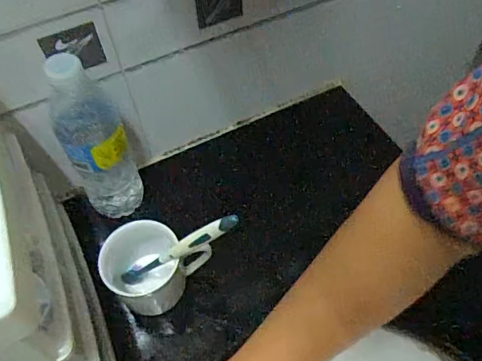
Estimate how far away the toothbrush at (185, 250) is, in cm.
41.8
